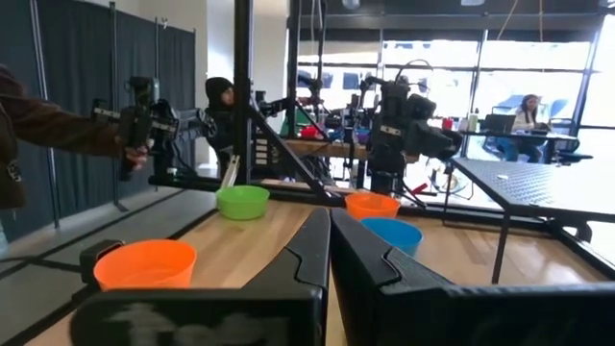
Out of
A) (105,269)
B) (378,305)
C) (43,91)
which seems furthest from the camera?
(43,91)

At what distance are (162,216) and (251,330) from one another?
119.61 inches

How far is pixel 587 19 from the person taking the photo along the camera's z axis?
3.44 metres

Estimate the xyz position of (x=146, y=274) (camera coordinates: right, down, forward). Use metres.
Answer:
(-0.222, 0.144, 0.431)

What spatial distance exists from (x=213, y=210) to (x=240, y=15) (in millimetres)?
453

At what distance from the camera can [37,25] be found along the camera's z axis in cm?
207.3

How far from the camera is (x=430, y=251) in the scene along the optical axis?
56.9 cm

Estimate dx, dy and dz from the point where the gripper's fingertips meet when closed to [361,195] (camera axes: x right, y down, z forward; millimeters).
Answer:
(120, 40, 628)

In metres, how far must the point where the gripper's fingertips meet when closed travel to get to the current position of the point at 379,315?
0.05

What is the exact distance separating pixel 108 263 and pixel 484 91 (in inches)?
166.37

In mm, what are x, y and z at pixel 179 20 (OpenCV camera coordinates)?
(-1336, -1577, 3262)

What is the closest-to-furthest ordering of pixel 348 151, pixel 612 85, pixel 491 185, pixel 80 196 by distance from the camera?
pixel 491 185, pixel 348 151, pixel 80 196, pixel 612 85

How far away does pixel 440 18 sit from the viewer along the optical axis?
3.72 metres

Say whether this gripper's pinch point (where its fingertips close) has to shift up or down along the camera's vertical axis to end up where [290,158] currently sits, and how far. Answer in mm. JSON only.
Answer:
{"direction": "up", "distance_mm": 50}

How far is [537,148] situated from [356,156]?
264.6cm

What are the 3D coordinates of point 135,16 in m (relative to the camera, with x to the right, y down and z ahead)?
(-1.525, -1.377, 2.769)

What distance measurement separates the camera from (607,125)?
345.5cm

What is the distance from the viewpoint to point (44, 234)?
90.30 inches

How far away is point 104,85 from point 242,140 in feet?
7.92

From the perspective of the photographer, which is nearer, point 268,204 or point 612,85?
point 268,204

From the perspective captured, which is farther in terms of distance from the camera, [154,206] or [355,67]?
[355,67]

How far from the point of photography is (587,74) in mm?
3458

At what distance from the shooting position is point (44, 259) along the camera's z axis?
78.87 inches

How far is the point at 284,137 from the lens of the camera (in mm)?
1903

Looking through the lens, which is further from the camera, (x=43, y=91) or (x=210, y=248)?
(x=43, y=91)

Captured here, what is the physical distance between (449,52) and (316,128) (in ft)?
9.06

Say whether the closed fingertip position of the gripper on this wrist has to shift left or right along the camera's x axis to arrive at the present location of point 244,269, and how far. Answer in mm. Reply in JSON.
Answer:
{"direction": "left", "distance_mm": 105}
